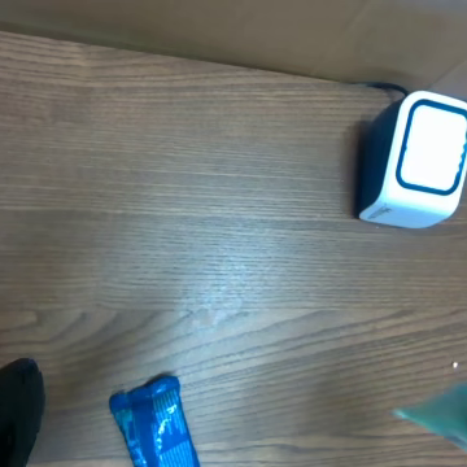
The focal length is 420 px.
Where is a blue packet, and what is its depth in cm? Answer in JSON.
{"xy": [145, 409], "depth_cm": 35.3}
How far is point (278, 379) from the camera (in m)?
0.409
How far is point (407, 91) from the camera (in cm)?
50.9
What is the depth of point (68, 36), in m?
0.401
